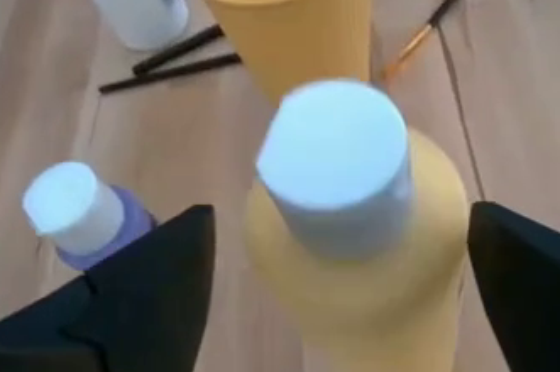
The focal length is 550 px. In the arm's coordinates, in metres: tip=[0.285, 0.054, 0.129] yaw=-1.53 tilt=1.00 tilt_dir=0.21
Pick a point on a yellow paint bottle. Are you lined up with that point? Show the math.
Yellow paint bottle: at (357, 202)
Spot straight below the gripper: (356, 229)
Offset right in the image: about 0.004 m
Offset up in the image: about -0.007 m (measured parallel to the ground, though from here the point appears above the landing spot)
Image right, in the arm's axes = (cos(yaw), sin(yaw)) = (cos(-1.53), sin(-1.53)) = (0.041, -0.999)
Image up, in the arm's axes = (-sin(yaw), cos(yaw)) = (0.999, 0.041)
Move = offset right * image right + offset up * image up = 0.004 * (0.041, -0.999) + (-0.007) * (0.999, 0.041) = (-0.007, -0.004) m
Goal = tip + move = (0.285, 0.054) + (-0.007, -0.004) = (0.278, 0.050) m
Length of the move = sqrt((-0.007)^2 + (-0.004)^2) = 0.008 m
Lined up (within 0.02 m)? 0.008 < 0.02, so yes
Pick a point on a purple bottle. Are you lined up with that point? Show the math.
Purple bottle: at (87, 215)
Spot straight below the gripper: (356, 229)
Offset right in the image: about -0.095 m
Offset up in the image: about 0.034 m
Image right, in the arm's axes = (cos(yaw), sin(yaw)) = (cos(-1.53), sin(-1.53)) = (0.041, -0.999)
Image up, in the arm's axes = (-sin(yaw), cos(yaw)) = (0.999, 0.041)
Move = offset right * image right + offset up * image up = -0.095 * (0.041, -0.999) + 0.034 * (0.999, 0.041) = (0.030, 0.096) m
Goal = tip + move = (0.285, 0.054) + (0.030, 0.096) = (0.315, 0.150) m
Length of the move = sqrt(0.030^2 + 0.096^2) = 0.101 m
Lined up (within 0.02 m)? 0.101 >= 0.02, so no
